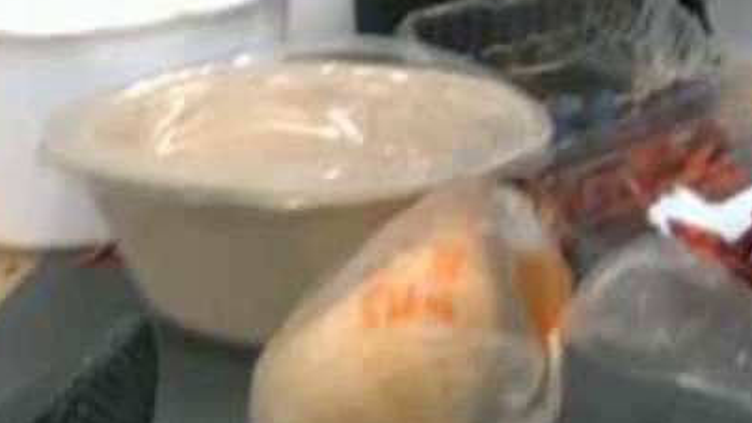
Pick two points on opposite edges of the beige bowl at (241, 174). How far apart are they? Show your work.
True size ≈ 15.5 cm
Opposite edges: (121, 252), (423, 57)
Size in pixels = √((423 - 121)² + (252 - 57)²) = 359 px
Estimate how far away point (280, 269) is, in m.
0.332
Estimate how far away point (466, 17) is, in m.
0.487
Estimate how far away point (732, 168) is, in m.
0.501
